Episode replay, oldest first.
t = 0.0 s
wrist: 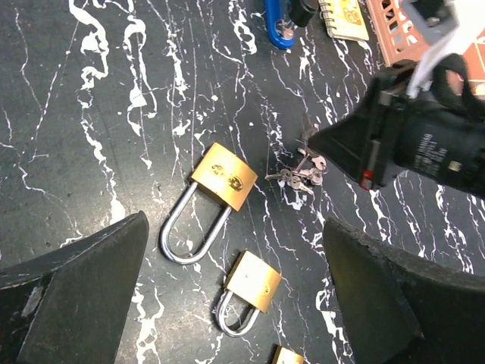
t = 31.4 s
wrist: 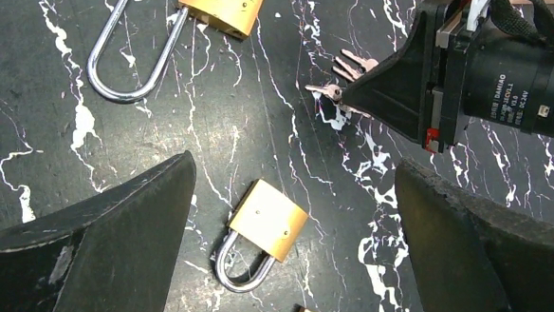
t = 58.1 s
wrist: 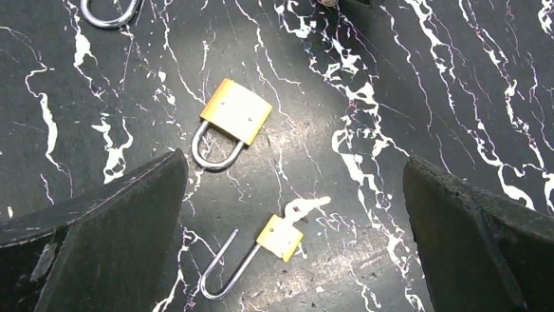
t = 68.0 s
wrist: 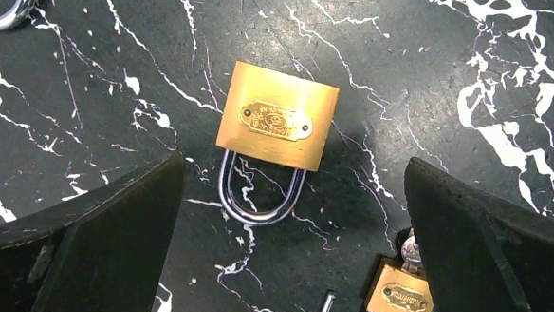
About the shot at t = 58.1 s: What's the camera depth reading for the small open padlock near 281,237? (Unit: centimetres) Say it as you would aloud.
Twenty-nine centimetres.

